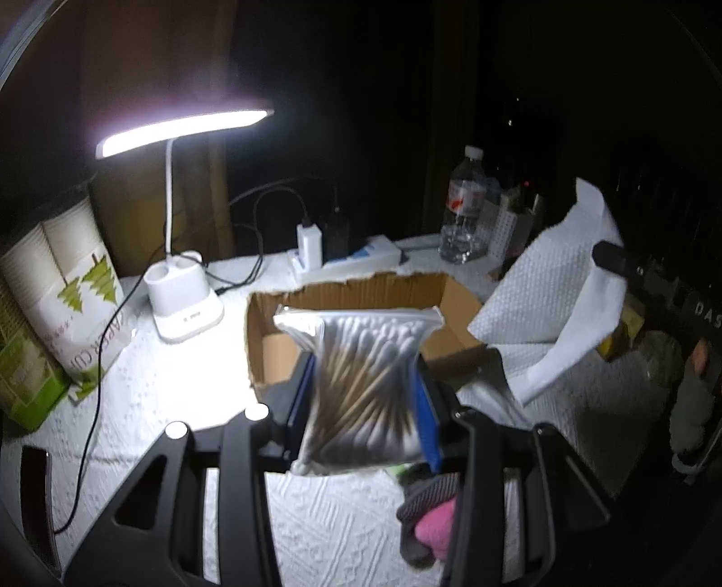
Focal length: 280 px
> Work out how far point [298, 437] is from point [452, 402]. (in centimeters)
5.3
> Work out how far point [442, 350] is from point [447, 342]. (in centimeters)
1.7
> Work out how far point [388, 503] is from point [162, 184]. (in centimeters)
54.3
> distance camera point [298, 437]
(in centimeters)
7.8
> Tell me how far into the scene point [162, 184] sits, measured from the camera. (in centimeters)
35.9
